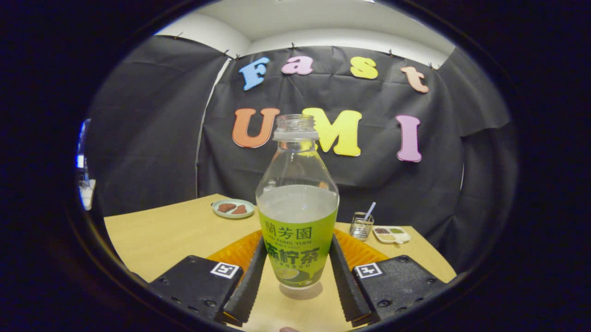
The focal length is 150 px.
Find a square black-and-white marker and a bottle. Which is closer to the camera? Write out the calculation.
Square black-and-white marker: at (224, 270), depth ≈ 5.7 cm
Bottle: at (296, 194), depth ≈ 9.4 cm
Compare the depths: 5.7 < 9.4
Answer: square black-and-white marker
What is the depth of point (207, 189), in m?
0.93
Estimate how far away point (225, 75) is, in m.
0.92
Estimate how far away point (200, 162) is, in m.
0.92
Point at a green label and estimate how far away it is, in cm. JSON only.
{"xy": [296, 241], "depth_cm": 9.4}
